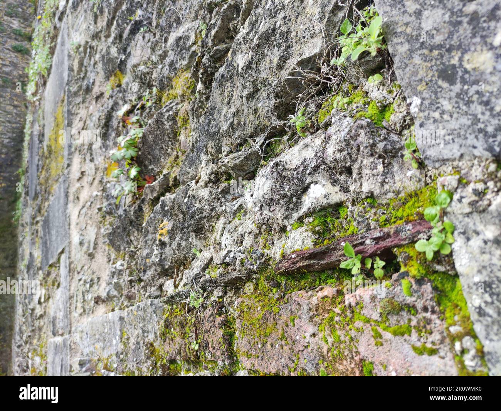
In real life, the small green plant near (130, 150) is about 271 millimeters long.
Judging from the image, the green leafy seedling near (438, 228) is about 87 millimeters long.
A string stretched from the green leafy seedling near (438, 228) to the small green plant near (130, 150) would measure 775 millimeters.
